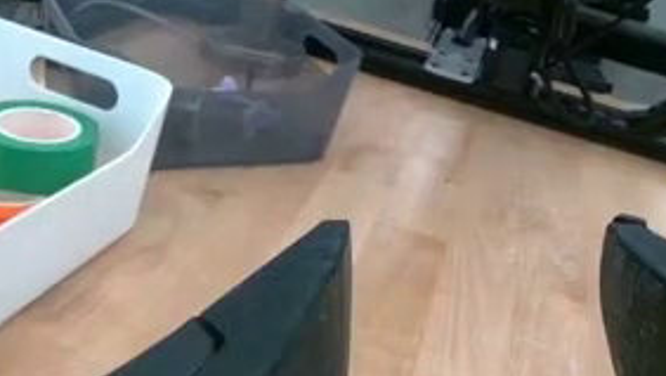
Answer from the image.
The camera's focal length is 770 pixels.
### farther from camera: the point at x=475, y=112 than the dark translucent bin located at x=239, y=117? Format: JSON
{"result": true}

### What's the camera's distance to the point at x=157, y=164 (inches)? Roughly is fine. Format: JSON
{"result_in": 19}

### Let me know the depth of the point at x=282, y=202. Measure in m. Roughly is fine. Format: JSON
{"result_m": 0.49}

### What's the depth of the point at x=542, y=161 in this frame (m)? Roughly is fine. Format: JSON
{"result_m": 0.64}

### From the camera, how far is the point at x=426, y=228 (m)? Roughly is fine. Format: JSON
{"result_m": 0.50}

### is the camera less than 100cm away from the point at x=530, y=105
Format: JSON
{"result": true}

